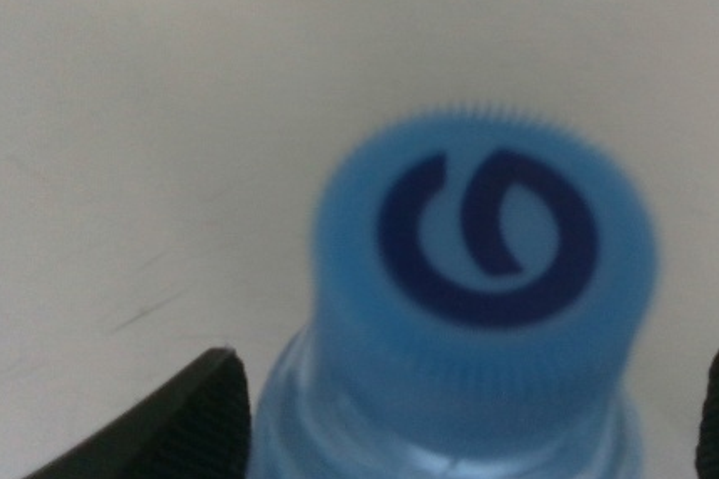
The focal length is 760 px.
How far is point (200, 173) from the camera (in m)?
0.27
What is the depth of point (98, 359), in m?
0.23
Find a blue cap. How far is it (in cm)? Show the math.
Location: (485, 255)
Endpoints: (318, 280), (651, 286)
Apparent size = √((651 - 318)² + (286 - 280)²) = 333 px
Physical size ≈ 11.5 cm
Distance from the camera = focal length × physical size / apparent size = 760 × 11.5 / 333 = 26.2 cm
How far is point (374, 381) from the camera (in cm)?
24.3
